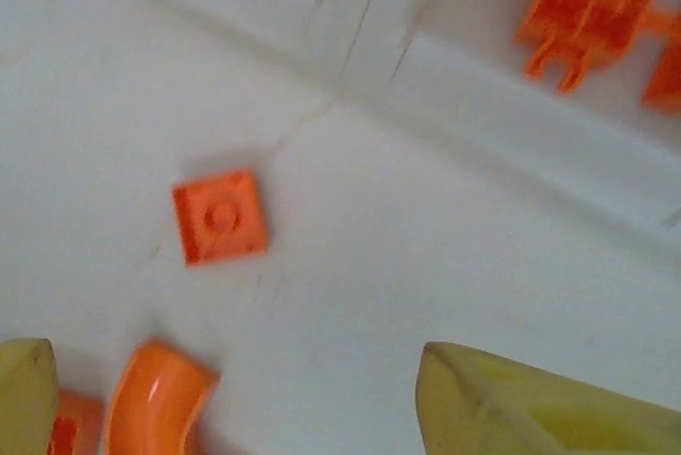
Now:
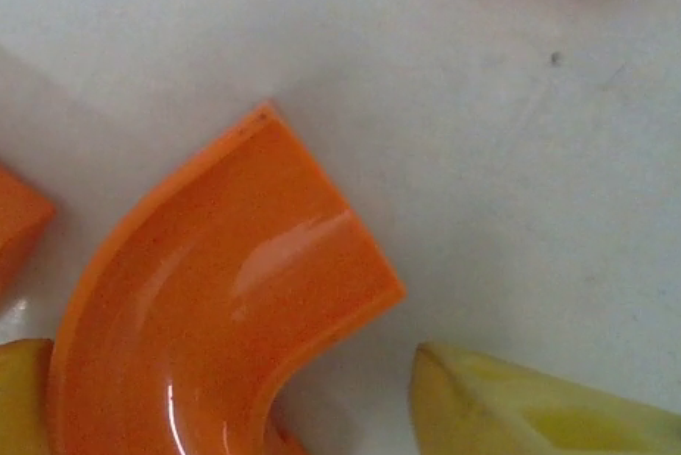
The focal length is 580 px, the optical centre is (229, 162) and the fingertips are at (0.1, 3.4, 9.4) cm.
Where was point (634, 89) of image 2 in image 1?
[291, 277]
